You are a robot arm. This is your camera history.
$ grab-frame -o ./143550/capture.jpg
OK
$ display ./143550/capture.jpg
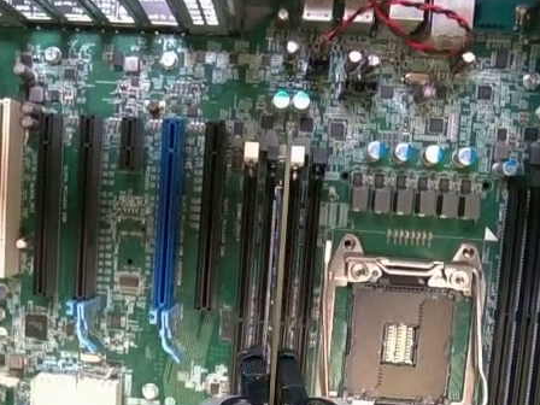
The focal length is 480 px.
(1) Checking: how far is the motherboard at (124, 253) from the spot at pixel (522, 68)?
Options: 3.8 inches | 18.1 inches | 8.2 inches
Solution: 8.2 inches
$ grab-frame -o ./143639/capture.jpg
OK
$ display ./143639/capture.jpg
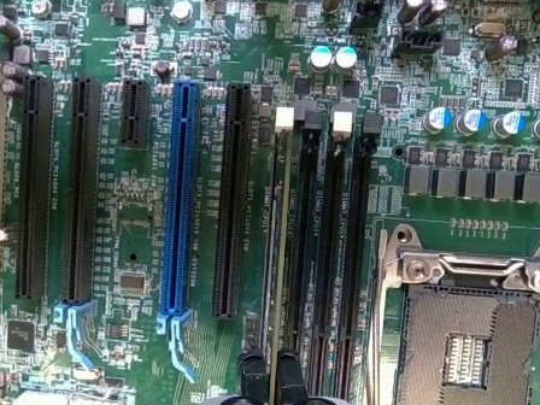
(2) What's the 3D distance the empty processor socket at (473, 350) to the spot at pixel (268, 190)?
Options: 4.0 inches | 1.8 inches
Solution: 4.0 inches
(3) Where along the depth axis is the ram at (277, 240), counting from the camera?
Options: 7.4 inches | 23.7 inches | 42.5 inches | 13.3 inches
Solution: 7.4 inches
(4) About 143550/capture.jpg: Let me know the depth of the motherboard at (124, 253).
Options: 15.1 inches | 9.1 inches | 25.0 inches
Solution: 9.1 inches
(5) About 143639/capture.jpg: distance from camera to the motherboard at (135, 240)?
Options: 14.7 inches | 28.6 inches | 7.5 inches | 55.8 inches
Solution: 7.5 inches
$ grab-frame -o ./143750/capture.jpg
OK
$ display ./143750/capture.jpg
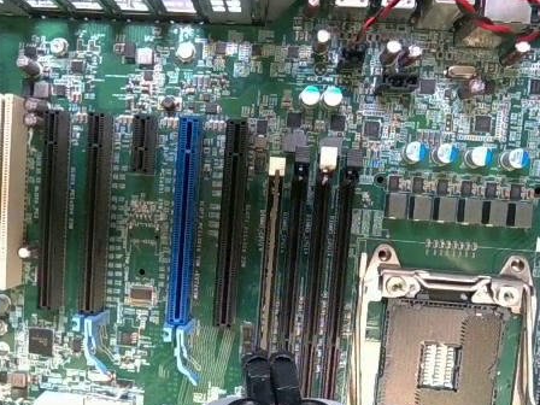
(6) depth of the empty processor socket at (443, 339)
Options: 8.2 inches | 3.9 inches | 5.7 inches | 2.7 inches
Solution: 8.2 inches
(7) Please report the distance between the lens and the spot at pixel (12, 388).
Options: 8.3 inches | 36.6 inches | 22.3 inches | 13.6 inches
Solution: 8.3 inches
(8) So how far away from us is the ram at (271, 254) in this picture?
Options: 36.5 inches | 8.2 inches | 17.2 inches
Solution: 8.2 inches
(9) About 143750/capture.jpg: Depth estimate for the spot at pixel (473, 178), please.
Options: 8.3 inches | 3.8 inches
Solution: 8.3 inches
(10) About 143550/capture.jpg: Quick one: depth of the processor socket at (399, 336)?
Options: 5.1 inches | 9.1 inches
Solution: 9.1 inches
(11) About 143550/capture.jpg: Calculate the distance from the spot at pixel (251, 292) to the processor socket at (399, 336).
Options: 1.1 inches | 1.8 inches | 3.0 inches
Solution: 3.0 inches
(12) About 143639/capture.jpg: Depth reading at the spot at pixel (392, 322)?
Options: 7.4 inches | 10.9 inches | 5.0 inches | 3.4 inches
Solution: 7.4 inches
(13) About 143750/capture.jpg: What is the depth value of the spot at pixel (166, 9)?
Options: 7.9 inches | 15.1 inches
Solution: 7.9 inches
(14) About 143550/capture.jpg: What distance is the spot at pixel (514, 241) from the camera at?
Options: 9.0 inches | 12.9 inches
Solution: 9.0 inches
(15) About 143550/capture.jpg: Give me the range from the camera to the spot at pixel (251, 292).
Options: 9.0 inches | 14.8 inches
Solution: 9.0 inches
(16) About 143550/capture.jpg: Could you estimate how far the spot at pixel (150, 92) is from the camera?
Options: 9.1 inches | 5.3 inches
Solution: 9.1 inches
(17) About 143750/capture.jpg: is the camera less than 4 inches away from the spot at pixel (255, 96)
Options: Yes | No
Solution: No
